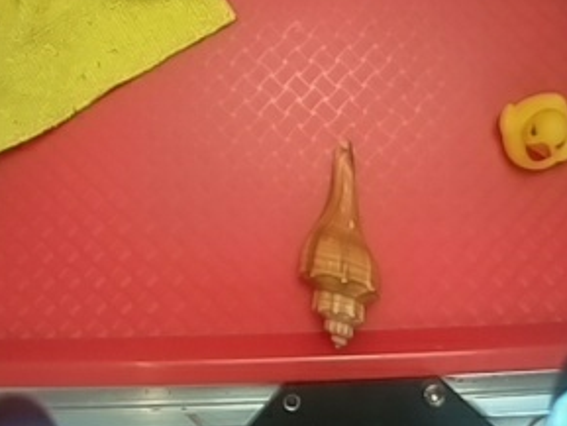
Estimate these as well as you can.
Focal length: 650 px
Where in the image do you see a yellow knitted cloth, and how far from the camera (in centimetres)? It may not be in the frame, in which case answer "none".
<0, 30>, 31 cm

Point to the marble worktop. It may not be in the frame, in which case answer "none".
none

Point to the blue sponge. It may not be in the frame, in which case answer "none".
none

